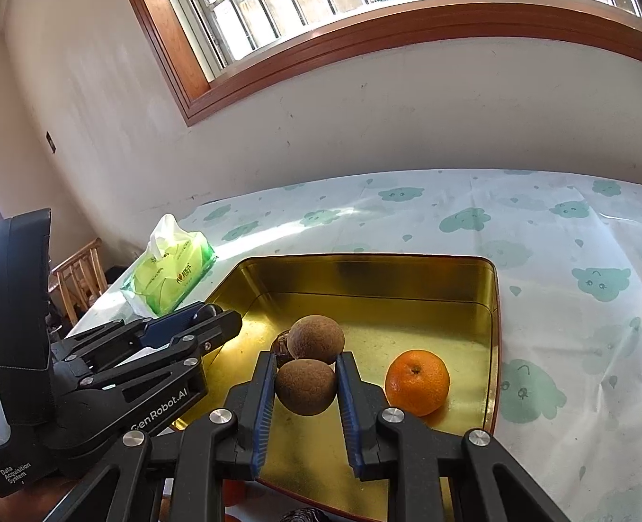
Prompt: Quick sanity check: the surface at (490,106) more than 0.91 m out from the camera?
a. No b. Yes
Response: a. No

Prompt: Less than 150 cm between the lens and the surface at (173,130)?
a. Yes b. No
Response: a. Yes

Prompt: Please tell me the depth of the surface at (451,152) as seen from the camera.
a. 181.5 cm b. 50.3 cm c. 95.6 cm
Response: b. 50.3 cm

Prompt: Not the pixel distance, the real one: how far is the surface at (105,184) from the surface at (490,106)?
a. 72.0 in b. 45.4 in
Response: a. 72.0 in

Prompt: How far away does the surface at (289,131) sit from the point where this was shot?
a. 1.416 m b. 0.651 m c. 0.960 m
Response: b. 0.651 m

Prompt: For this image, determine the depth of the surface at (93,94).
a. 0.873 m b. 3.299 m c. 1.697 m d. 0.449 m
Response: a. 0.873 m

